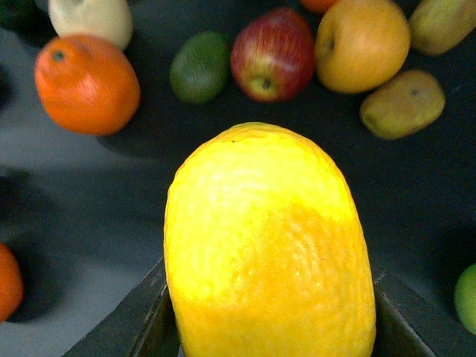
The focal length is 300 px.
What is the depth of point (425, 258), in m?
0.26
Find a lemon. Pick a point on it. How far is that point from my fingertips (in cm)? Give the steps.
Where the fingertips would meet: at (261, 248), depth: about 10.0 cm
Lemon: at (268, 246), depth: about 6.3 cm
Ahead = object depth - fingertip depth = 6.3 - 10.0 = -3.7 cm
Right of the fingertips: about -0.1 cm
Down from the fingertips: about -0.9 cm
Total distance = sqrt(ahead^2 + right^2 + down^2) = sqrt((-3.7)^2 + (-0.1)^2 + (-0.9)^2) = 3.8 cm
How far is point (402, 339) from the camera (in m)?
0.07
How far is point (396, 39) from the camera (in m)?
0.25
